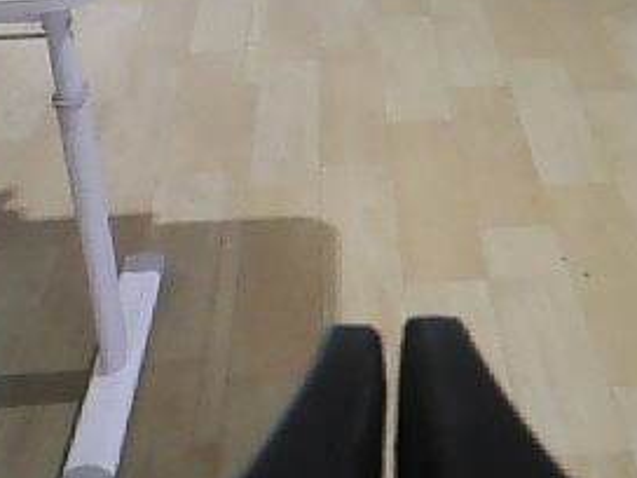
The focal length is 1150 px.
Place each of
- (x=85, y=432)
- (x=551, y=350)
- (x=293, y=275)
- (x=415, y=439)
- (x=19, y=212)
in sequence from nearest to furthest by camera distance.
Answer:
1. (x=415, y=439)
2. (x=85, y=432)
3. (x=551, y=350)
4. (x=293, y=275)
5. (x=19, y=212)

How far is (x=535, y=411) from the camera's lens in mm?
1447

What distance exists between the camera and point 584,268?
1.69 metres

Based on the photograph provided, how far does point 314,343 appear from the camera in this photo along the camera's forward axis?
1.58m

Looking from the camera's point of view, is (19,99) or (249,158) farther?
(19,99)

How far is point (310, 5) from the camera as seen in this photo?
2.56 m

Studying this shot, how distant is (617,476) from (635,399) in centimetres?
13.6

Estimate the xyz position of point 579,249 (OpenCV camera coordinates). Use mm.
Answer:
(391, 17, 1726)

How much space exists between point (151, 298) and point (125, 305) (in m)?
0.04

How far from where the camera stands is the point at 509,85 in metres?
2.19

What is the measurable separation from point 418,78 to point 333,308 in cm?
74.0

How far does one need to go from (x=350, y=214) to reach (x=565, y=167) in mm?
385

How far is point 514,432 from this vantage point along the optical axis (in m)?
0.09

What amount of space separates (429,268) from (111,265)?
504 millimetres

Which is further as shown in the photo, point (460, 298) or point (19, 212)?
point (19, 212)

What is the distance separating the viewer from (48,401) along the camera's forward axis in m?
1.51

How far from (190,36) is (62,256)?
0.82 m

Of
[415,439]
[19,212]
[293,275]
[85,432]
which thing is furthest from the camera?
[19,212]

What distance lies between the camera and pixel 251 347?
1580 millimetres

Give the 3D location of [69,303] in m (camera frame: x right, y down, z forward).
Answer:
(-0.348, 0.088, 1.677)

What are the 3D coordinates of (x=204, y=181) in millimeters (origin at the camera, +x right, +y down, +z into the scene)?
(-188, -96, 1944)

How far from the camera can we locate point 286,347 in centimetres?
157.5
